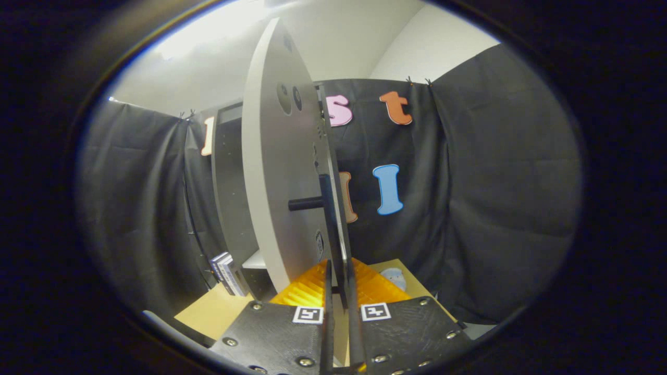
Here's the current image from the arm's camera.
For the spot at pixel 457,264 and the pale shelf at 255,260, whose distance to the camera is larger? the spot at pixel 457,264
For the log: distance between the spot at pixel 481,180 and the pale shelf at 255,260? 107.9 cm
The spot at pixel 335,71 from the spot at pixel 221,274, distance? 262.3 cm
Please verify whether the lens is less than 90 cm from the spot at pixel 335,71. Yes or no? no
is the spot at pixel 221,274 closer than 120 cm to the camera
Yes or no? yes
Is it the case that the spot at pixel 356,70 lies farther from the camera than the spot at pixel 415,145? Yes or no? yes
